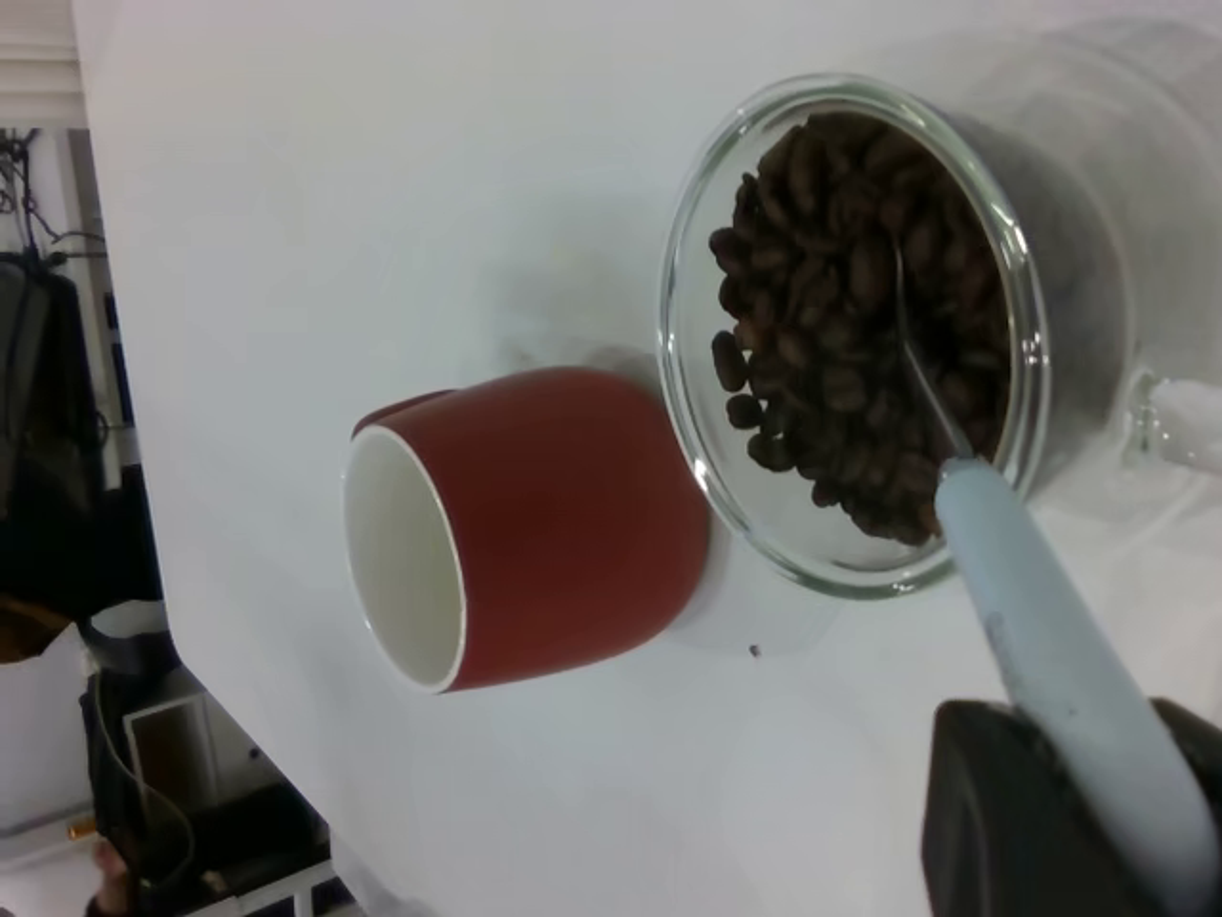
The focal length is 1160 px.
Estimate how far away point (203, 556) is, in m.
0.818
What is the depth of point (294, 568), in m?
0.671
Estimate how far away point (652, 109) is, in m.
0.340
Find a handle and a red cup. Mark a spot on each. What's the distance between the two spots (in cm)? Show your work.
Handle: pixel (1066, 679), depth ≈ 11.3 cm
Red cup: pixel (527, 514), depth ≈ 31.2 cm
Gap in the image plane ≈ 6.5 cm
Depth gap = 31.2 - 11.3 = 19.9 cm
Distance = sqrt(gap in the image plane^2 + depth gap^2) = sqrt(6.5^2 + 19.9^2) = 20.9 cm
